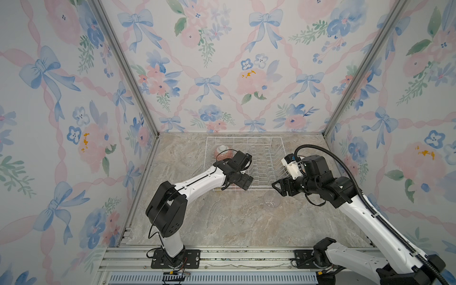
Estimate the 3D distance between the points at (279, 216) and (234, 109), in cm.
67.1
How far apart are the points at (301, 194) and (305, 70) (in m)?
0.656
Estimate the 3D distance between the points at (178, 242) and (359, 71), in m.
1.146
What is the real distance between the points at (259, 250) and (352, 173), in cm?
67.4
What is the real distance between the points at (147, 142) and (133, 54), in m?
0.517
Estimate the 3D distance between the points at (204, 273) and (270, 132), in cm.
92.3
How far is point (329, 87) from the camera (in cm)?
100.5
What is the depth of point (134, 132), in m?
1.002
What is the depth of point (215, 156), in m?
1.055
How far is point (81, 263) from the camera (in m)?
0.649
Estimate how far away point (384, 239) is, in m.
0.417
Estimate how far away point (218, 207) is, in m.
0.903
